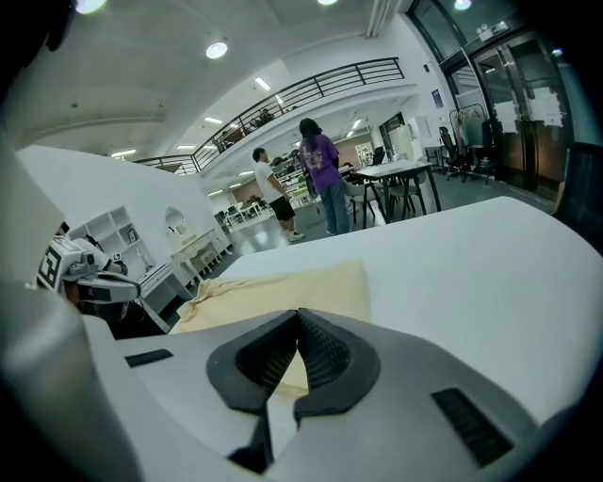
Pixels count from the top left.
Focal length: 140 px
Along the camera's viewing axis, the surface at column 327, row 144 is 142.3 cm out.
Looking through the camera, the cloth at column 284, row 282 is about 35.6 cm away.
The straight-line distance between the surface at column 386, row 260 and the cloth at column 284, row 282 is 25.3 cm.
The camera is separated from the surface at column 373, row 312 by 20.1 cm.
